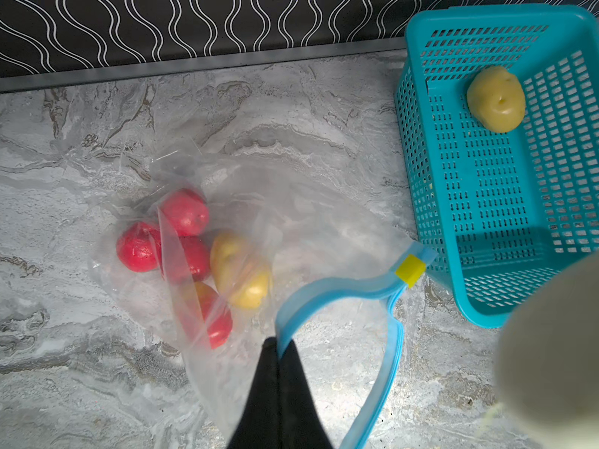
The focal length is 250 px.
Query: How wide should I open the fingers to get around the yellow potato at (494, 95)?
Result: 91 mm
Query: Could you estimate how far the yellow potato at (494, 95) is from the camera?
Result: 365 mm
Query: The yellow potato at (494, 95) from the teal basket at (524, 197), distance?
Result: 157 mm
